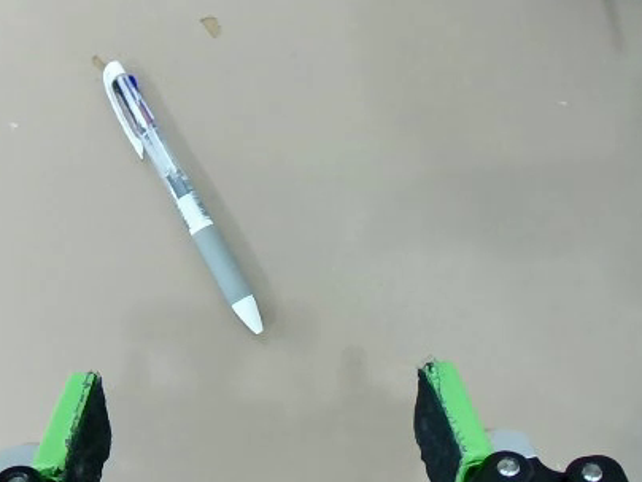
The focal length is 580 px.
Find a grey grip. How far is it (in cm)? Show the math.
Position in the image: (208, 241)
Edges: (203, 230), (240, 298)
Size in pixels = √((240 − 203)² + (298 − 230)²) = 77 px
Physical size ≈ 3.3 cm
Depth = focal length × physical size ÷ size in pixels = 580 × 3.3 ÷ 77 = 24.9 cm
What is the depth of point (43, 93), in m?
0.273
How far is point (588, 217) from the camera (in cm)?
23.0
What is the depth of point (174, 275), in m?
0.254
